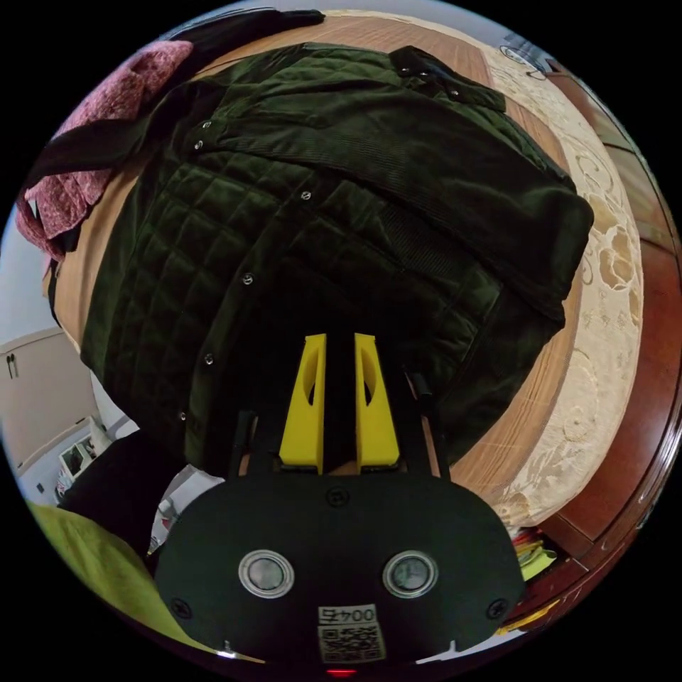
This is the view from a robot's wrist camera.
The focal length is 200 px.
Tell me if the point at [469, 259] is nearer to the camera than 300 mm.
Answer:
yes
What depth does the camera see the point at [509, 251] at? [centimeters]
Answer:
13.0 cm or so.
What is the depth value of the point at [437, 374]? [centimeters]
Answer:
16.0 cm.
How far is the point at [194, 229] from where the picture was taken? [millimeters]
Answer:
About 145 mm.
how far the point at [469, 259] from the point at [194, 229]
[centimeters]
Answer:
26.4 cm or so.
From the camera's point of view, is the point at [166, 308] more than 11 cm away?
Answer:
yes
